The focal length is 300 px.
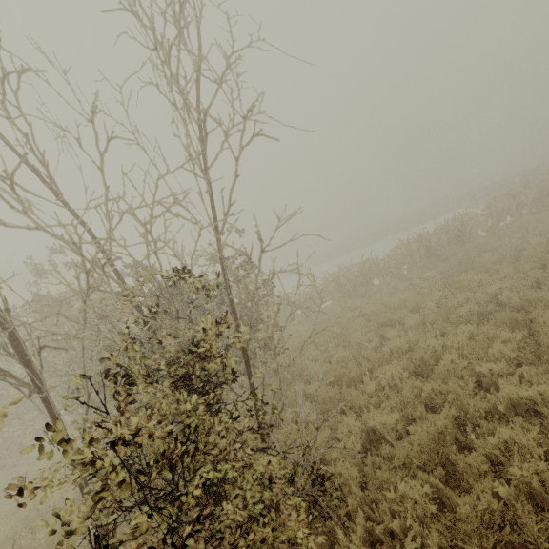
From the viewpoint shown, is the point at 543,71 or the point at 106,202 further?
the point at 543,71

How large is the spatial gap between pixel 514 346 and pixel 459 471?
10.6 ft

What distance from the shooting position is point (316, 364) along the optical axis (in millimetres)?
9262

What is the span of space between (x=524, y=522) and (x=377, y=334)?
277 inches

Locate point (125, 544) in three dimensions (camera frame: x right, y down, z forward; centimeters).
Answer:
(-100, 182, 206)

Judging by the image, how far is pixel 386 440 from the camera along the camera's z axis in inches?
232

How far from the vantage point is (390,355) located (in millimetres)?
8241

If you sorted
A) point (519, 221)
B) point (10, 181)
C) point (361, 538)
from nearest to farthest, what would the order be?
1. point (10, 181)
2. point (361, 538)
3. point (519, 221)

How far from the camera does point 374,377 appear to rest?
7847 millimetres

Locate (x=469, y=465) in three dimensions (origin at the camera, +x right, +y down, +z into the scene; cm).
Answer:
(289, 284, 455)

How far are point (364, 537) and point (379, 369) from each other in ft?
13.1

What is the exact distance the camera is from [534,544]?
11.0 feet

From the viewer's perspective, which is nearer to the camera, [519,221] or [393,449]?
[393,449]

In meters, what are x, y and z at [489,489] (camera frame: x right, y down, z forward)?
(2.81, 2.81, 4.00)

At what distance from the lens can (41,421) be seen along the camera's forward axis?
1213 cm

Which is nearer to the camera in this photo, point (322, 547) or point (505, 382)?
point (322, 547)

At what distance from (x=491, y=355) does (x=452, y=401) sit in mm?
1698

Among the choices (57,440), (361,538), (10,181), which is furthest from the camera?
(361,538)

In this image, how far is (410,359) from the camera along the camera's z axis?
8.01 meters

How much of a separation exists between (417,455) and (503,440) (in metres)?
1.39
